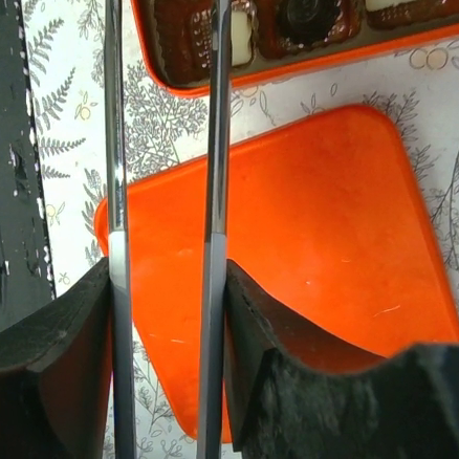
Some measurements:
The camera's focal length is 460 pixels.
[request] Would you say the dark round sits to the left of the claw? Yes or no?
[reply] no
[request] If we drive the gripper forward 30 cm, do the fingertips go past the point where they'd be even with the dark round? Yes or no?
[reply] yes
